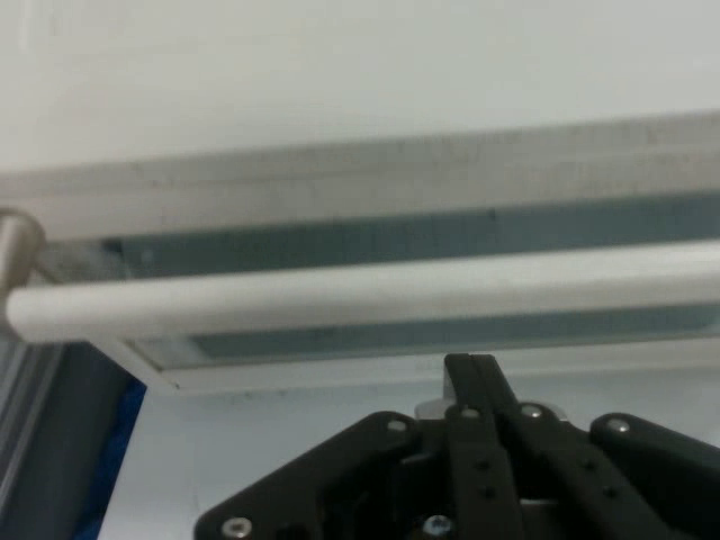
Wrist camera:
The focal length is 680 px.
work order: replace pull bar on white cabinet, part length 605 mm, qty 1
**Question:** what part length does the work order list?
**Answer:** 605 mm

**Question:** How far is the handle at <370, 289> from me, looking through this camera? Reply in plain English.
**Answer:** That's 24.1 centimeters.

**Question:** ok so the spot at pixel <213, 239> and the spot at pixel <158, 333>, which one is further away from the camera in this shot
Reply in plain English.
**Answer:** The spot at pixel <213, 239>.

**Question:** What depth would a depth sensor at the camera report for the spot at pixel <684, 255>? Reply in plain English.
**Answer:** 23.2 centimeters or so.

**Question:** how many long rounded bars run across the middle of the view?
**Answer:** there's just one long rounded bar.

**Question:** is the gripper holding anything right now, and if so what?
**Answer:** no, it doesn't look like it's holding anything.

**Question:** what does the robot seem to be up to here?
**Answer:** it looks like it may be going for a white handle, maybe to open or close something, though the photo alone doesn't make that certain.

